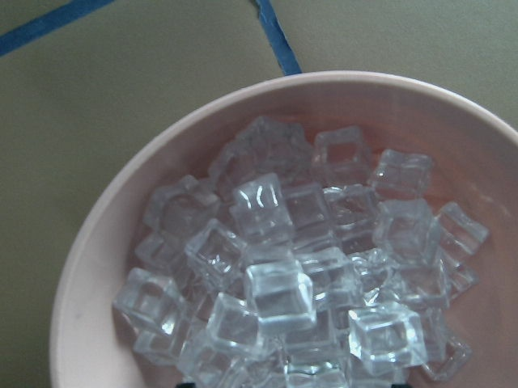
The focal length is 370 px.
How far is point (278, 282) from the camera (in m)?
0.148
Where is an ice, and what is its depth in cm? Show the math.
Location: (400, 177)
Endpoints: (373, 171), (429, 180)
Apparent span = sqrt((429 - 373)^2 + (180 - 171)^2) = 57 px
Actual span: about 2.6 cm
Depth = focal length * actual span / apparent span = 370 * 2.6 / 57 = 16.9 cm
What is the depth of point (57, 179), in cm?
21.9
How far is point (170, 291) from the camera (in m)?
0.172
